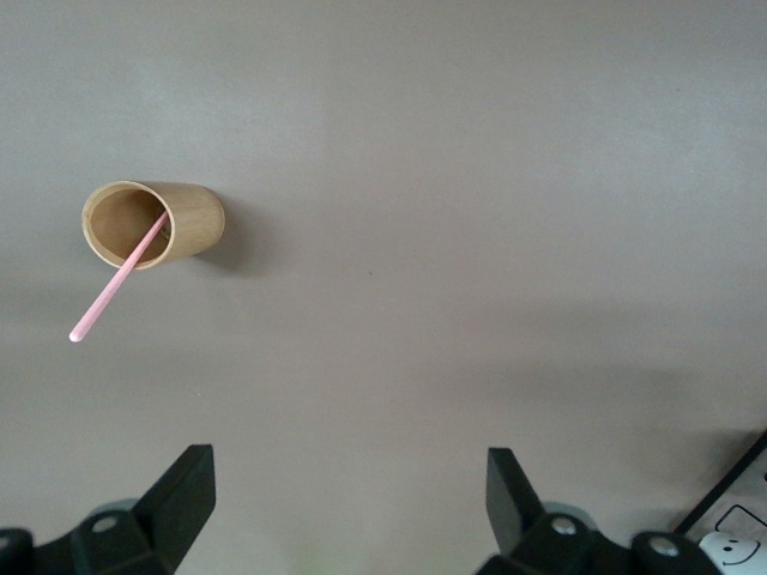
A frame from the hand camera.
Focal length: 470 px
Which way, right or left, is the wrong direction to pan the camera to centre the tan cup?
right
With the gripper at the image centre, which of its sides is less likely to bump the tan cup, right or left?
right
